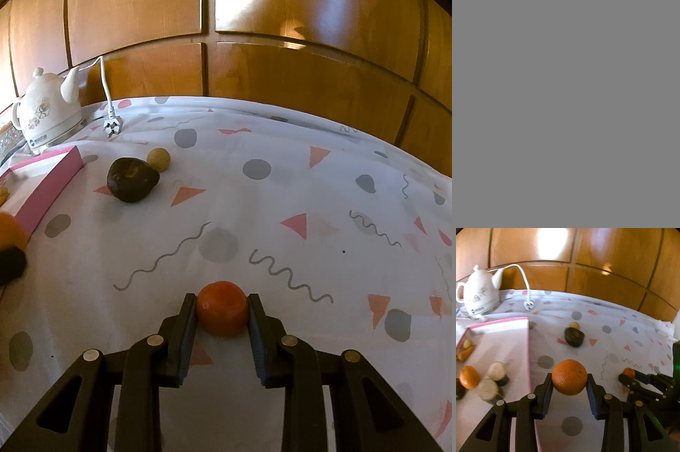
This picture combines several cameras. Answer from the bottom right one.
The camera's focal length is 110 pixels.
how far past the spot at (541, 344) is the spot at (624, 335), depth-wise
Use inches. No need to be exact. 4 in.
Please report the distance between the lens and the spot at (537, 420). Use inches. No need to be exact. 4 in.
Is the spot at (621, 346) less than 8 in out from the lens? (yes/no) No.
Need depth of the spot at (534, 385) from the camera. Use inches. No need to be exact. 6 in.
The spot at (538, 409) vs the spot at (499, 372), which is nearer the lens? The spot at (538, 409).
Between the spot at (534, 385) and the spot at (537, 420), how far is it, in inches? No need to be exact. 2 in.
